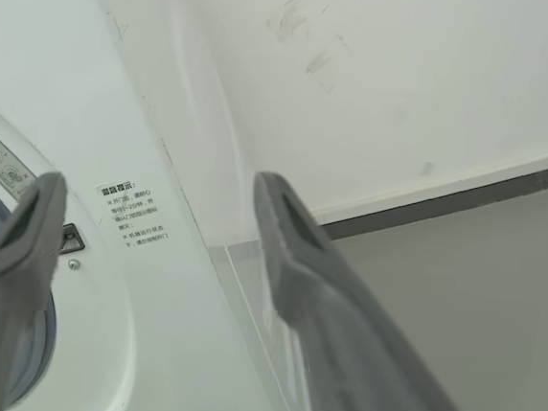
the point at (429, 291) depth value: 89.3 centimetres
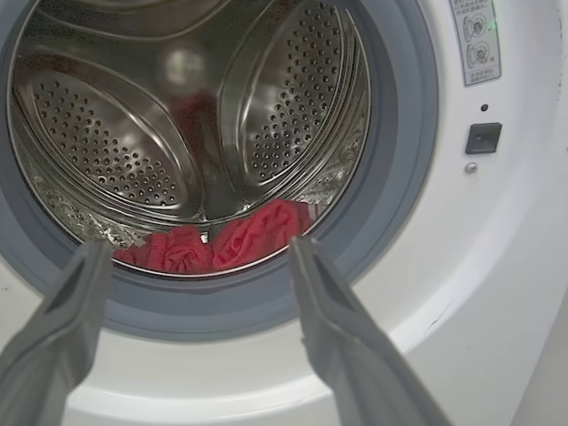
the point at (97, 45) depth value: 60.7 centimetres
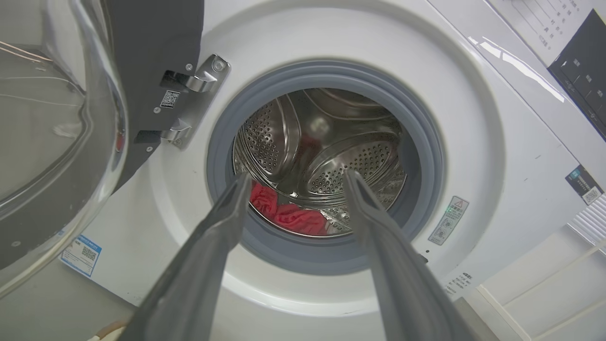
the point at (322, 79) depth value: 29.1 centimetres
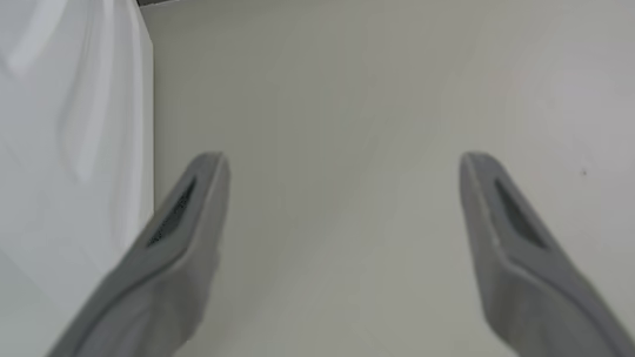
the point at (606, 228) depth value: 54.9 centimetres
